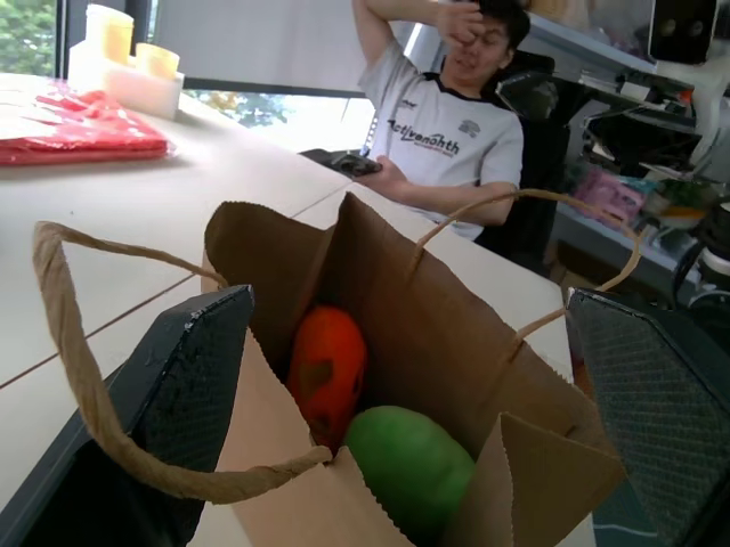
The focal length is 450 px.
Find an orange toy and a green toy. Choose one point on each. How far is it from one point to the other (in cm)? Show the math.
Orange toy: at (326, 369), depth ~ 24.6 cm
Green toy: at (407, 467), depth ~ 20.7 cm
Gap in the image plane ~ 5.5 cm
Depth gap = 24.6 - 20.7 = 3.9 cm
Straight-line distance = sqrt(gap in the image plane**2 + depth gap**2) = sqrt(5.5**2 + 3.9**2) = 6.7 cm
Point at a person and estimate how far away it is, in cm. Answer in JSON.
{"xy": [445, 124], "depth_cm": 103.5}
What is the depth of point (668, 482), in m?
0.07
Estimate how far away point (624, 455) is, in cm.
8.0
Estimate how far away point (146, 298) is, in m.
0.36
